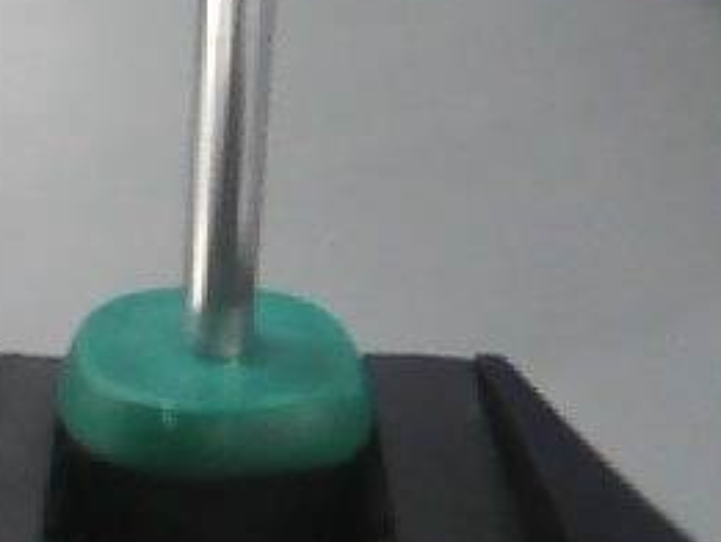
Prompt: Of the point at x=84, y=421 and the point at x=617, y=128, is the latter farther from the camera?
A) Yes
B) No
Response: A

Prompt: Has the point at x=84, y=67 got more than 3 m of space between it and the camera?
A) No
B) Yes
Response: A

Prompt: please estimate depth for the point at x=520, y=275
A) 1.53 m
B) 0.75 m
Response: A

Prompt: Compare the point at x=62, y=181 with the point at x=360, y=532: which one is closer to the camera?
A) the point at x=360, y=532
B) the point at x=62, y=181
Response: A

